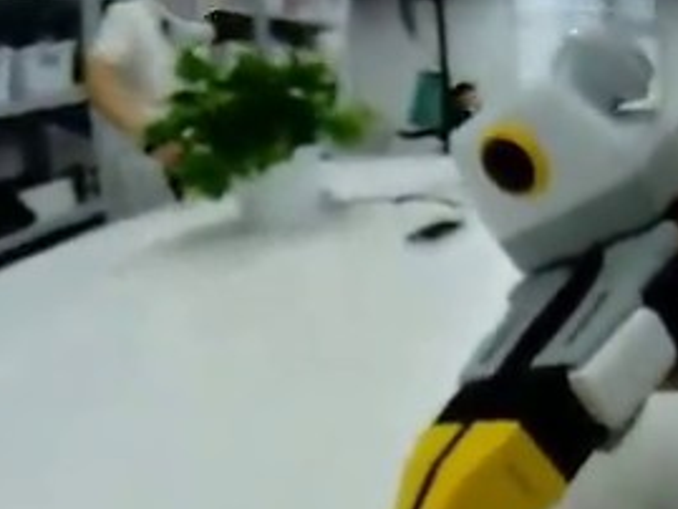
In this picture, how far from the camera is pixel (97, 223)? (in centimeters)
approx. 253.7 centimeters
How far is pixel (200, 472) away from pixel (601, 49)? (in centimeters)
approx. 26.7 centimeters
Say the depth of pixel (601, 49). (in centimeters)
approx. 16.5 centimeters
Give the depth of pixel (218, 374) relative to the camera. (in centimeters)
approx. 37.3 centimeters
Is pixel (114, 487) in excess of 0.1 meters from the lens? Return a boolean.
true
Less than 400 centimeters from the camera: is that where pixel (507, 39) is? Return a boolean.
false
